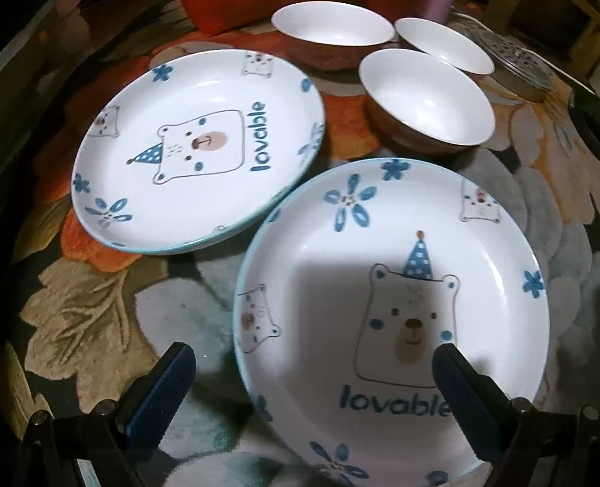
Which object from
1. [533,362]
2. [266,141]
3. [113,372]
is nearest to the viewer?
[533,362]

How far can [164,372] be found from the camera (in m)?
0.082

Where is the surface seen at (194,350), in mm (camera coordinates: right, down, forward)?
(-64, 63, 154)

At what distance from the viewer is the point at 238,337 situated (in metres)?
0.120

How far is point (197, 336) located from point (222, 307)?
0.024 metres

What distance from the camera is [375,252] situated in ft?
0.553

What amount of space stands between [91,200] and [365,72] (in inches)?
8.60

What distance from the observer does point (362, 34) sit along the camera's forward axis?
22.8 cm

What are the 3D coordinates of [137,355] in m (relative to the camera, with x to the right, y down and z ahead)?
(-0.105, 0.069, 0.151)

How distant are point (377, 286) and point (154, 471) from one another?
18.9 cm

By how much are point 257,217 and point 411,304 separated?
0.101m

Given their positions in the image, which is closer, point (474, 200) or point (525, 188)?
point (474, 200)

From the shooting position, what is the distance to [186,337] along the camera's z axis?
157 mm

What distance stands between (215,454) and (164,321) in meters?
0.088

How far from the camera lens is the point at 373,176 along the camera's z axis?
0.163 m

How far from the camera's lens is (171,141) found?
7.84 inches

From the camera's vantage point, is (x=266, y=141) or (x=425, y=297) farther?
(x=266, y=141)

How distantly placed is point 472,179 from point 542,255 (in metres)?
0.093

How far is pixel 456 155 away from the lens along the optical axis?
0.694 ft

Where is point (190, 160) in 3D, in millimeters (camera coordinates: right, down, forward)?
(-80, -62, 193)

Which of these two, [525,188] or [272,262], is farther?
[525,188]

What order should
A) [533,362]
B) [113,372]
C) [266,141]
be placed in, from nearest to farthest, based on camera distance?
[533,362], [113,372], [266,141]

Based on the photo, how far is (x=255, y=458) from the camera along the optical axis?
130 mm
